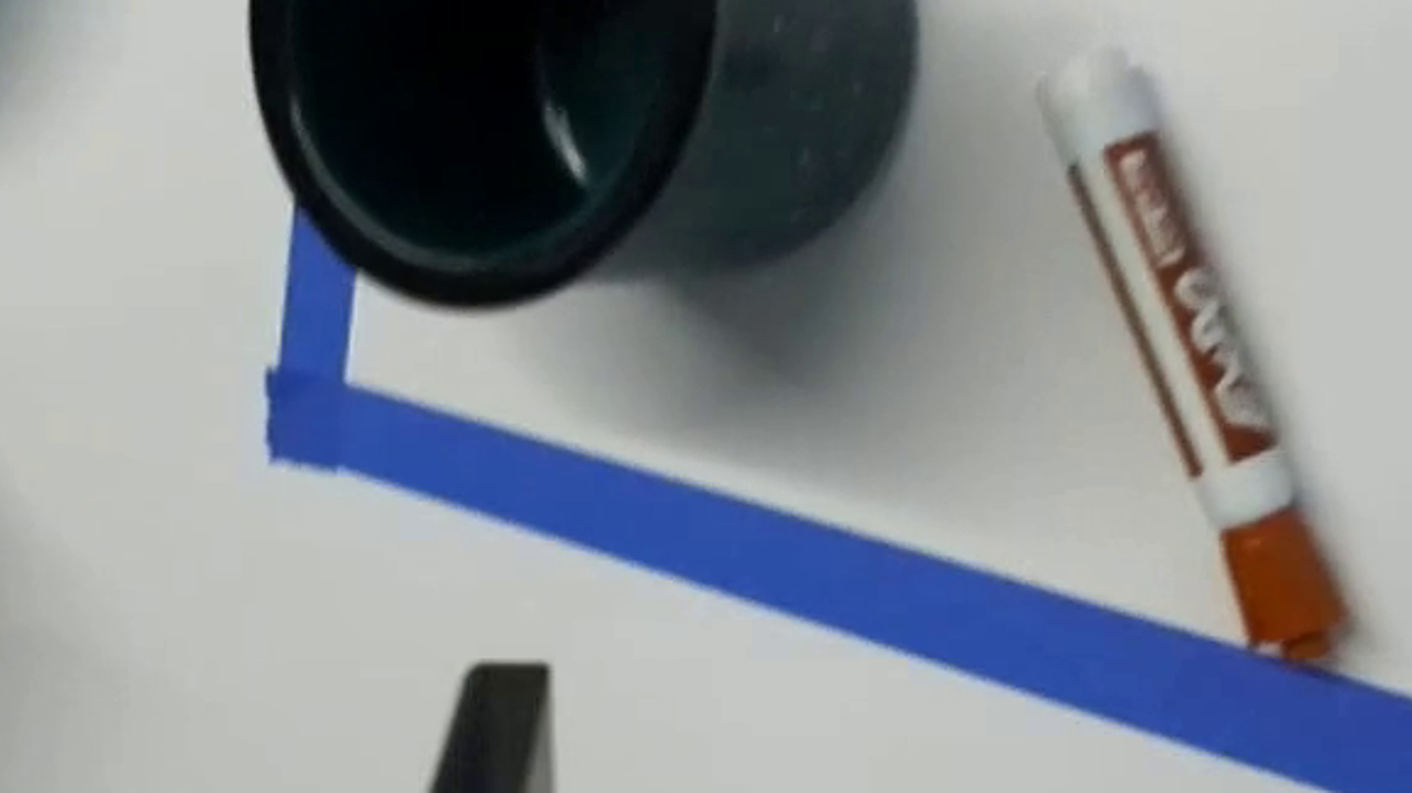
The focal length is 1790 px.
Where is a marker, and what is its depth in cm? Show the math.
Pixel: (1102, 113)
Edge pixels: (1080, 57), (1312, 663)
Size in pixels = sqrt((1312 - 1080)^2 + (663 - 57)^2) = 649 px
Actual size: about 12.5 cm
Depth = focal length * actual size / size in pixels = 1790 * 12.5 / 649 = 34.5 cm
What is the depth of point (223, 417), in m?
0.498
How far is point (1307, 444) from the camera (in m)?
0.347
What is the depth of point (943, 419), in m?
0.386
